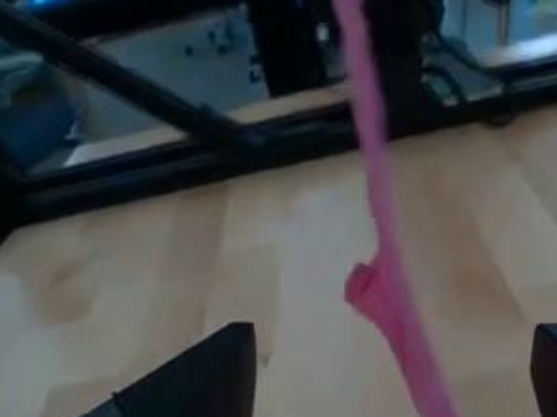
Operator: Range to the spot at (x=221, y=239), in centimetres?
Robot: 44.9 centimetres, roughly.
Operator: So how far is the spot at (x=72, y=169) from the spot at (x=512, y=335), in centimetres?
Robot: Looks like 46.1 centimetres.
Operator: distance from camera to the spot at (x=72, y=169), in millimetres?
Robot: Depth: 611 millimetres.
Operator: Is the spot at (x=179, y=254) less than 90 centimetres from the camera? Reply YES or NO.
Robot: YES.
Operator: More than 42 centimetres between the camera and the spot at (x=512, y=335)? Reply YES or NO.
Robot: NO.
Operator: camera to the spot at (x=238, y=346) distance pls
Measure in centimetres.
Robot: I'd estimate 9.3 centimetres.
